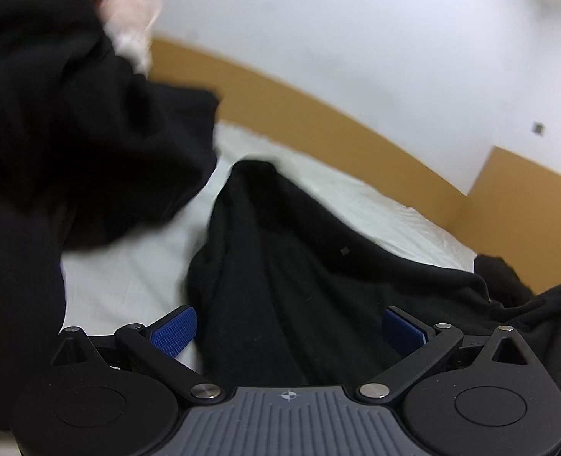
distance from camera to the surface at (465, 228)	1230 mm
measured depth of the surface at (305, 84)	956 mm
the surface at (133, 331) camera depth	85 mm
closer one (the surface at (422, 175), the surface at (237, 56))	the surface at (237, 56)
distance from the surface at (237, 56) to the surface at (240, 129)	277 mm
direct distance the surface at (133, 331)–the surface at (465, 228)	1516 mm
